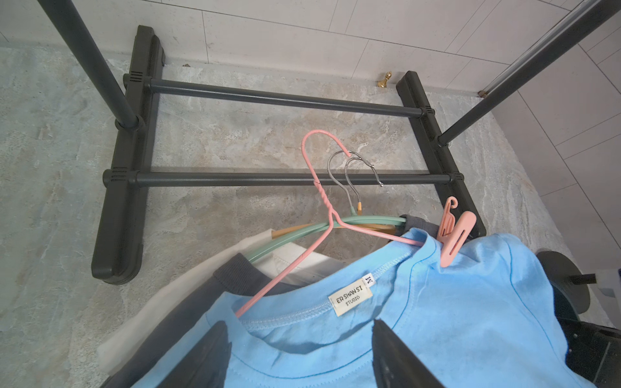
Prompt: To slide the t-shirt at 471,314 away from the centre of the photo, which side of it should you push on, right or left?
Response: Left

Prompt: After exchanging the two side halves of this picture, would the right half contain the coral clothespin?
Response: No

